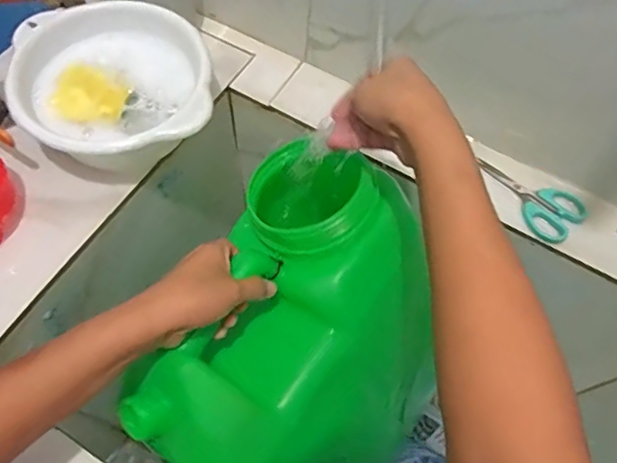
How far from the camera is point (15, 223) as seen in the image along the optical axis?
0.531 m

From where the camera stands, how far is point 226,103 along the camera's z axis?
25.71 inches

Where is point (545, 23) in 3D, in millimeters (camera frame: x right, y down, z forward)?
(203, -179, 485)

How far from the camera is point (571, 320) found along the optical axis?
2.385 feet

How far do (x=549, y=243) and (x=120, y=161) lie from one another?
46.0 cm

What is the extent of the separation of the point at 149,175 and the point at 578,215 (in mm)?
458

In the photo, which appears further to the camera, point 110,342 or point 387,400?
point 387,400

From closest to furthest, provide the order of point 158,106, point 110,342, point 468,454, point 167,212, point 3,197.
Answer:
point 468,454 → point 110,342 → point 3,197 → point 158,106 → point 167,212

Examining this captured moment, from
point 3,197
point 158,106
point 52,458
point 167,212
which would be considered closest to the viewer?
point 52,458

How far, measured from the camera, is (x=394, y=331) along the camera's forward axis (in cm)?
51.1

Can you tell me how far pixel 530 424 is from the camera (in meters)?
0.244

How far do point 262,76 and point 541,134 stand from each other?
0.327m

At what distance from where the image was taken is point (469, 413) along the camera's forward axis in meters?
0.269

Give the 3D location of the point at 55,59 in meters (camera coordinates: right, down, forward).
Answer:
(-0.278, -0.186, 0.570)

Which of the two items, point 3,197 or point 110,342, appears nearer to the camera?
point 110,342

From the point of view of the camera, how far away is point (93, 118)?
55.2 cm

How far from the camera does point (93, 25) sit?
1.898ft

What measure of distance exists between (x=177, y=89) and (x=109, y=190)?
132 millimetres

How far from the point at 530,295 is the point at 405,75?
0.178m

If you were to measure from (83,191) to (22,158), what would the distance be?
77 mm

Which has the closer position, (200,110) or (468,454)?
(468,454)

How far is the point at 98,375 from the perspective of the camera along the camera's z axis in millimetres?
350

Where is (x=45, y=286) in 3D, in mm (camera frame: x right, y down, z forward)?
(-261, 55, 504)
